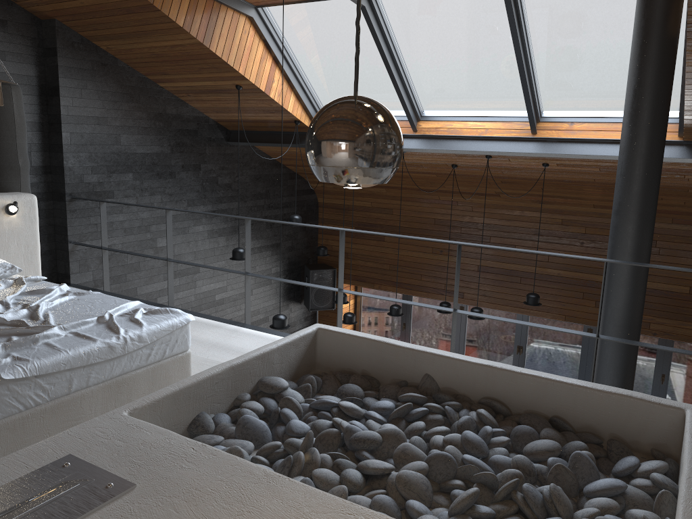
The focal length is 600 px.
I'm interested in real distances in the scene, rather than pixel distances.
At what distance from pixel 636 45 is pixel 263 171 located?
5680 mm

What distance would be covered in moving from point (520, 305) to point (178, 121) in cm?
524

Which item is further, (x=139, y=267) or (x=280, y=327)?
(x=139, y=267)

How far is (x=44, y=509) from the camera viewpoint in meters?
1.56

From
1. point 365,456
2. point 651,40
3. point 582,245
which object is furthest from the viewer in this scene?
point 582,245

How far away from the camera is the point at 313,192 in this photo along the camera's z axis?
989 centimetres

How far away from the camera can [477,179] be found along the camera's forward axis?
7.72 metres

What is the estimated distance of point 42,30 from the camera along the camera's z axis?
19.2ft

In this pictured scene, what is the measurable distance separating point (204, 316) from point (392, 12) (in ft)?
10.8

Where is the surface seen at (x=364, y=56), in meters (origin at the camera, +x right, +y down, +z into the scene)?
(0.19, -2.11, 6.26)

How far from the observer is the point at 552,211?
8.01 meters

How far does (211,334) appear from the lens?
482 cm

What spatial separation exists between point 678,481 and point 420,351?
1.17 metres

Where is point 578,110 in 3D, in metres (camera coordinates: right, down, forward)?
(2.26, -1.44, 5.82)

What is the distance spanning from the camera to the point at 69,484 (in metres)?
1.67

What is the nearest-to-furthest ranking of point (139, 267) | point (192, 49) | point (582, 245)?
point (192, 49)
point (139, 267)
point (582, 245)

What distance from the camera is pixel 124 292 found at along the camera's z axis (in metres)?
6.86

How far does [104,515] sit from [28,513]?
0.62 ft

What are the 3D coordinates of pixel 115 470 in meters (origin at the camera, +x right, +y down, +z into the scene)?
(-0.68, 0.62, 1.77)

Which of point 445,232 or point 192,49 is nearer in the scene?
point 192,49

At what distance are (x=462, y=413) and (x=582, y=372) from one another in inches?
269

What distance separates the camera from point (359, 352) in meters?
3.07

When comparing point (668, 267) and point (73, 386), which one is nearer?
point (73, 386)
